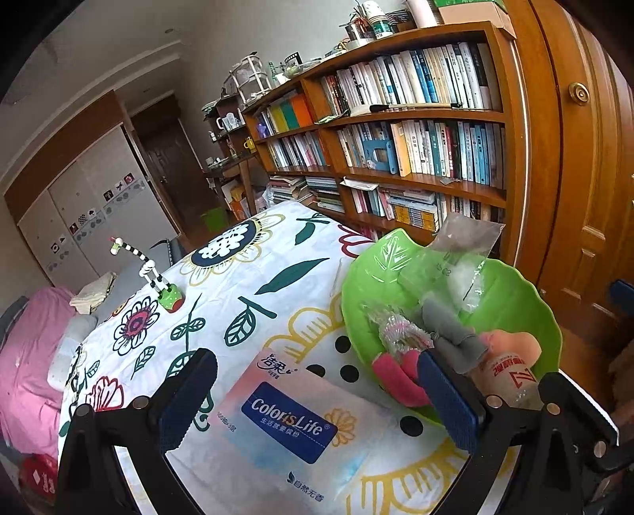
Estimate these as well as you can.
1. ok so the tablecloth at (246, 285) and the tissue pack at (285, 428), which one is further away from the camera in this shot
The tablecloth sits farther back.
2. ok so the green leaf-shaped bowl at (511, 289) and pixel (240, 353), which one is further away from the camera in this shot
Pixel (240, 353) sits farther back.
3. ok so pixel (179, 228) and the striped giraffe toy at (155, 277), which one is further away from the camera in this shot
Pixel (179, 228) sits farther back.
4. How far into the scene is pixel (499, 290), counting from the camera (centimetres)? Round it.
It's about 20 cm away.
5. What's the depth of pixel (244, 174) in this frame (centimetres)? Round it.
It's about 161 cm away.
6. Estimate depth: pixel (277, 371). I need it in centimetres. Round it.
I'd say 18 cm.
